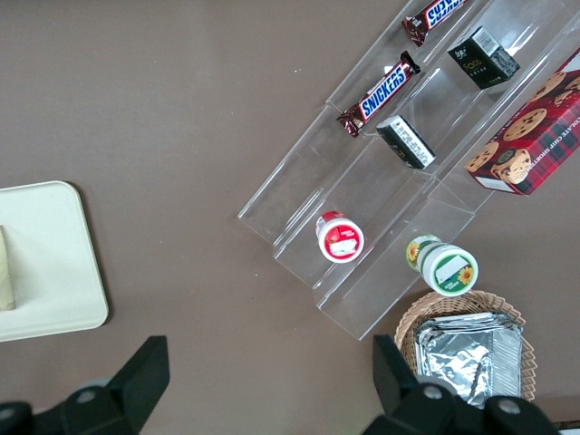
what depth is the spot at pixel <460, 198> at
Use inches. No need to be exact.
20 in or so.

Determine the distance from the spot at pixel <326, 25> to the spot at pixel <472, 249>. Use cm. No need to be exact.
Approximately 45 cm.

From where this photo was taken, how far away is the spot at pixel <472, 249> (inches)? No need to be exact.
Around 25 in.

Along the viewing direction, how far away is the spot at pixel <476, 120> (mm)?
Somewhere near 566 mm.

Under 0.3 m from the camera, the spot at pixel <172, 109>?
Nope

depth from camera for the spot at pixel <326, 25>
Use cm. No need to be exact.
Around 56 cm.

